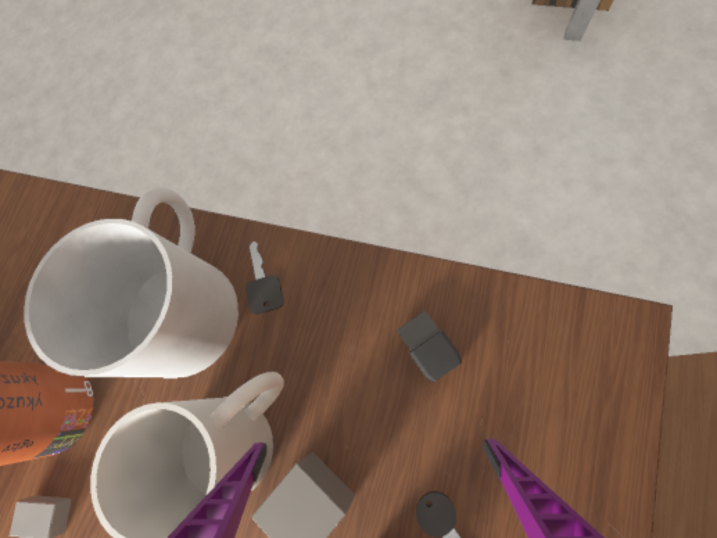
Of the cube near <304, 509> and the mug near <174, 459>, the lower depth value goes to the cube.
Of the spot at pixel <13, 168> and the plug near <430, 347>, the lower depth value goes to the plug near <430, 347>.
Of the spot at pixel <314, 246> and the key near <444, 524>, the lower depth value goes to the key near <444, 524>.
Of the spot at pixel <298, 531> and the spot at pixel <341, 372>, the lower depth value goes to the spot at pixel <298, 531>.
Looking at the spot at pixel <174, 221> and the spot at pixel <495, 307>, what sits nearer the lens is the spot at pixel <495, 307>.
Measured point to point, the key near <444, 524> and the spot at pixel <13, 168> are 199.4 centimetres apart.
